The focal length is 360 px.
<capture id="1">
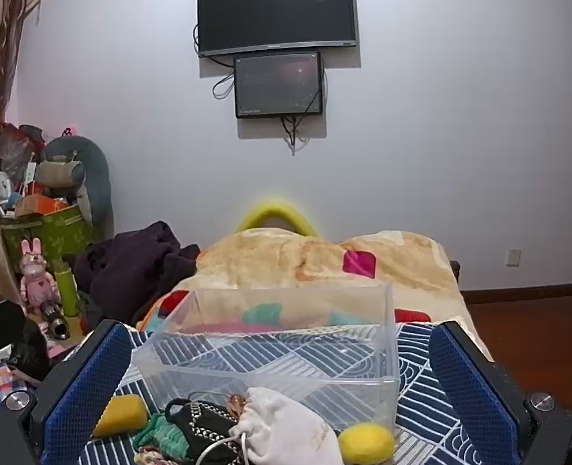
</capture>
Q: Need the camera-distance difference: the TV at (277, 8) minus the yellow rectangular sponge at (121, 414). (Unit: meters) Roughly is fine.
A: 1.1
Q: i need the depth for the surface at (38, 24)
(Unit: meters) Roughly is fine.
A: 1.6
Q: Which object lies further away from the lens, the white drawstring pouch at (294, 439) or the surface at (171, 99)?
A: surface at (171, 99)
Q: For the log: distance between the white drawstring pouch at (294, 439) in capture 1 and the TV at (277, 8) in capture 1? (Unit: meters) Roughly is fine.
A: 1.6
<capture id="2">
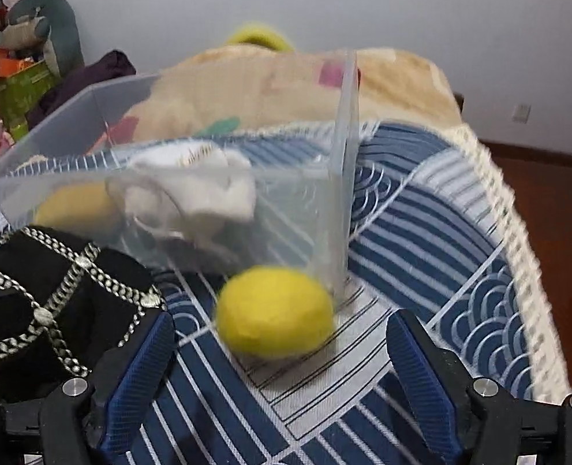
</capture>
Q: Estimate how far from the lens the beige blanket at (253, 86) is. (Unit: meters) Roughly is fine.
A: 0.3
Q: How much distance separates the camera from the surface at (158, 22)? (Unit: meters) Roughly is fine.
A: 1.3
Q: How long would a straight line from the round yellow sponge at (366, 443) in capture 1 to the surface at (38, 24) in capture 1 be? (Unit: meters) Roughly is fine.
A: 2.6
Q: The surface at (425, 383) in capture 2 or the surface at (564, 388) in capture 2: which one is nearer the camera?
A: surface at (425, 383) in capture 2
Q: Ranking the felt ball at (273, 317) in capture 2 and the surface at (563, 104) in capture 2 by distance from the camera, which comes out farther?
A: surface at (563, 104) in capture 2
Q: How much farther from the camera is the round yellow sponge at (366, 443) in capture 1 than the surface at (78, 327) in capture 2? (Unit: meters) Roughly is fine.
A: 0.1
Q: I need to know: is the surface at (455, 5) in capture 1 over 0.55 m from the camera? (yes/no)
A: yes
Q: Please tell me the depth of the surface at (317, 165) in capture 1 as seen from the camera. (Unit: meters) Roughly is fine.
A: 1.6
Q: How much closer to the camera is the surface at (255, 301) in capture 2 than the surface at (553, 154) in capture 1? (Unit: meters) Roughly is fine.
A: 1.3
